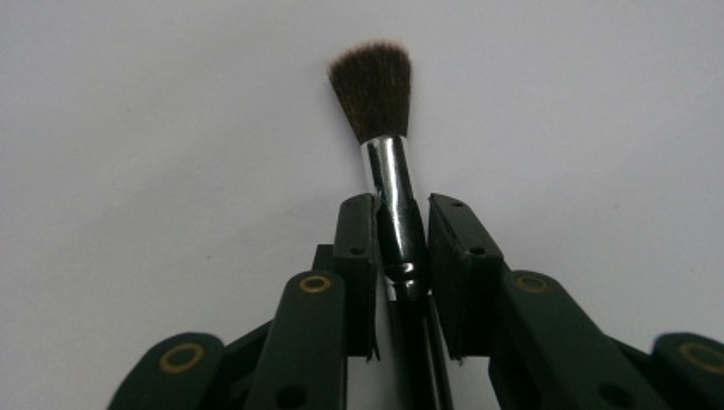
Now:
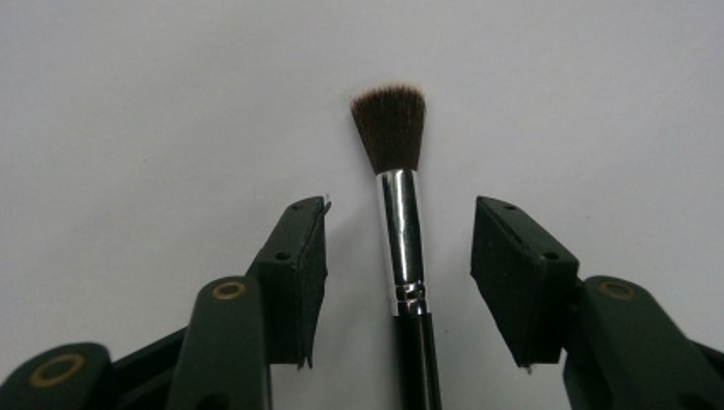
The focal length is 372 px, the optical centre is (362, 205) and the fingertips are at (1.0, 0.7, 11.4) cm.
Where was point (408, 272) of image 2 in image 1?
[403, 250]
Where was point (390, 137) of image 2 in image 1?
[372, 101]
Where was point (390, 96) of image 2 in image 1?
[368, 54]
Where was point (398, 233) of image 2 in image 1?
[390, 206]
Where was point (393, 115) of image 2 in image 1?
[374, 75]
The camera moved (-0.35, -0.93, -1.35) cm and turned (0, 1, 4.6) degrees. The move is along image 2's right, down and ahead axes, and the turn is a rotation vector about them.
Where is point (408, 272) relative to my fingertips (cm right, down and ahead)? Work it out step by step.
Same point in image 1: (403, 250)
Lens distortion: small
With the camera's turn undone = (403, 250) rotated by (0, -1, -4.6) degrees = (400, 247)
Parallax in y = 247 - 272 = -25 px
Pixels from centre = 247 - 205 = 42 px
Depth = (focal length * move down - pixels from centre * move ahead) / parallax = (372 * (-0.93) - 42 * (-1.35)) / (-25) = (-345.96 - (-56.7)) / (-25) = -289.26 / (-25) = 11.6 cm
Right of the camera = (x - centre x) * depth / focal length = (408 - 362) * 11.6 / 372 = 1.4 cm
Down from the camera = (y - centre y) * depth / focal length = (272 - 205) * 11.6 / 372 = 2.1 cm
From the fingertips = (right, down, depth) - fingertips = (1.4, 2.1, 11.6) - (1.0, 0.7, 11.4) = (0.4, 1.4, 0.2) cm
If I closed now, would that point be between the fingertips? maybe
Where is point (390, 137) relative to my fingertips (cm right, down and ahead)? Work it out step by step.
Same point in image 1: (372, 101)
Lens distortion: small
With the camera's turn undone = (372, 101) rotated by (0, -1, -4.6) degrees = (357, 101)
Parallax in y = 101 - 137 = -36 px
Pixels from centre = 101 - 205 = -104 px
Depth = (focal length * move down - pixels from centre * move ahead) / parallax = (372 * (-0.93) - (-104) * (-1.35)) / (-36) = (-345.96 - 140.4) / (-36) = -486.36 / (-36) = 13.5 cm
Right of the camera = (x - centre x) * depth / focal length = (390 - 362) * 13.5 / 372 = 1.0 cm
Down from the camera = (y - centre y) * depth / focal length = (137 - 205) * 13.5 / 372 = -2.5 cm
From the fingertips = (right, down, depth) - fingertips = (1.0, -2.5, 13.5) - (1.0, 0.7, 11.4) = (0.0, -3.2, 2.1) cm
If I closed now, would that point be between the fingertips? no
